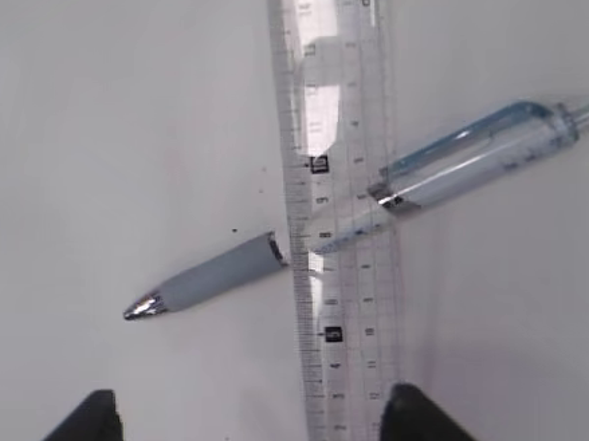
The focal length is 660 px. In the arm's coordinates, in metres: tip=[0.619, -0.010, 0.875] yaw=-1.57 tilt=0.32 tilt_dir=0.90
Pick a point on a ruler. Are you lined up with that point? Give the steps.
Ruler: at (326, 15)
Going straight down, the gripper lands at: (309, 295)
Gap right in the picture ≈ 0.002 m
Gap up in the picture ≈ 0.079 m
Picture right, in the arm's axes = (cos(yaw), sin(yaw)) = (cos(-1.57), sin(-1.57)) = (0.001, -1.000)
Picture up, in the arm's axes = (-sin(yaw), cos(yaw)) = (1.000, 0.001)
Move = gap right · picture right + gap up · picture up = 0.002 · (0.001, -1.000) + 0.079 · (1.000, 0.001) = (0.079, -0.002) m
Goal = tip + move = (0.619, -0.010) + (0.079, -0.002) = (0.698, -0.012) m
Length of the move = √(0.079² + (-0.002)²) = 0.079 m
Lined up (within 0.02 m)? 0.079 ≥ 0.02, so no
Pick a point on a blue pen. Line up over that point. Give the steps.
Blue pen: at (526, 132)
Going straight down, the gripper lands at: (309, 295)
Gap right in the picture ≈ 0.056 m
Gap up in the picture ≈ 0.048 m
Picture right, in the arm's axes = (cos(yaw), sin(yaw)) = (cos(-1.57), sin(-1.57)) = (0.001, -1.000)
Picture up, in the arm's axes = (-sin(yaw), cos(yaw)) = (1.000, 0.001)
Move = gap right · picture right + gap up · picture up = 0.056 · (0.001, -1.000) + 0.048 · (1.000, 0.001) = (0.048, -0.056) m
Goal = tip + move = (0.619, -0.010) + (0.048, -0.056) = (0.667, -0.066) m
Length of the move = √(0.048² + (-0.056)²) = 0.074 m
Lined up before the move (within 0.02 m)? 0.074 ≥ 0.02, so no
